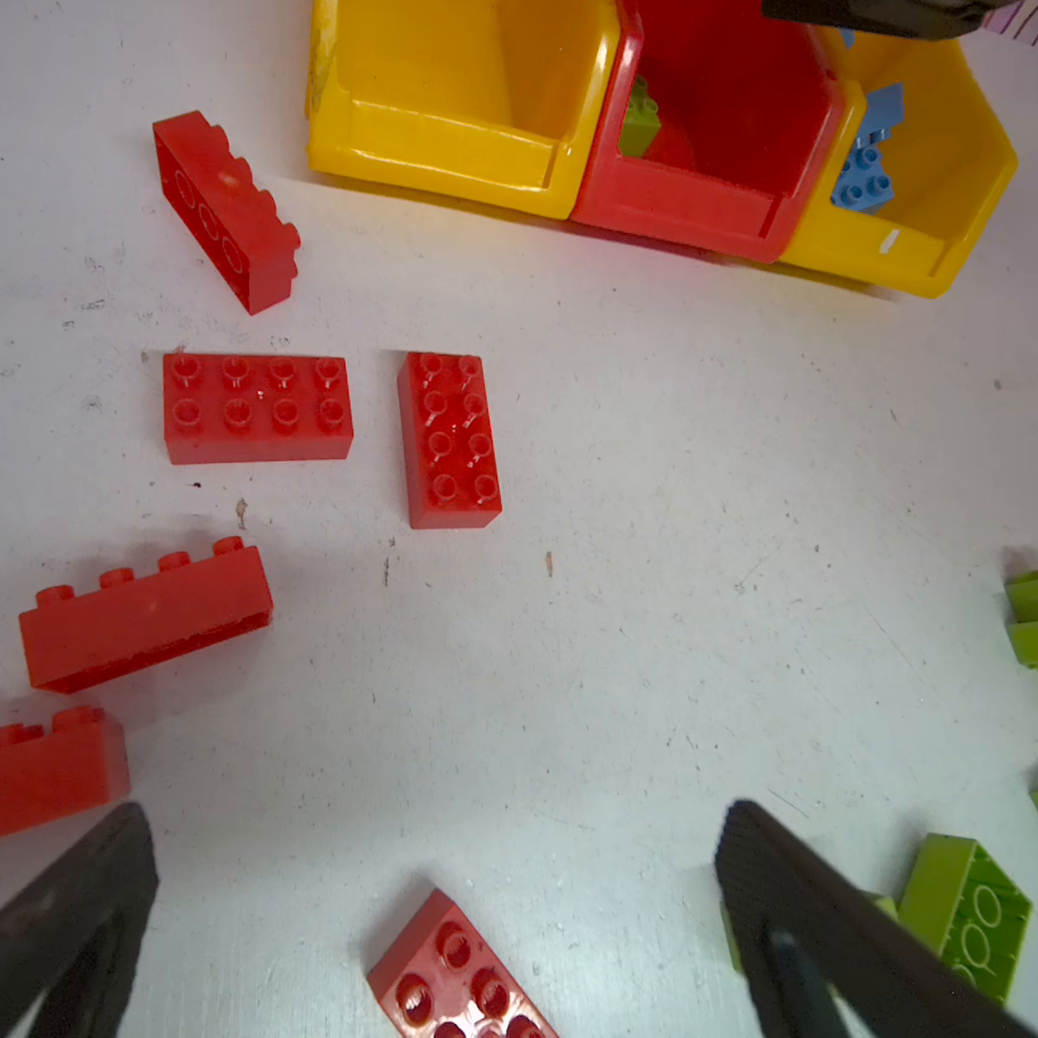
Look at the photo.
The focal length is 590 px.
Based on the photo, the length of the studs-up red brick at pixel (248,405) is estimated at 6 cm.
The real width of the studs-up red brick at pixel (248,405) is roughly 4 cm.
Between the yellow bin at pixel (456,87) and the studs-up red brick at pixel (248,405), the one that comes first in depth is the studs-up red brick.
The distance from the yellow bin at pixel (456,87) to the studs-up red brick at pixel (248,405) is 22 cm.
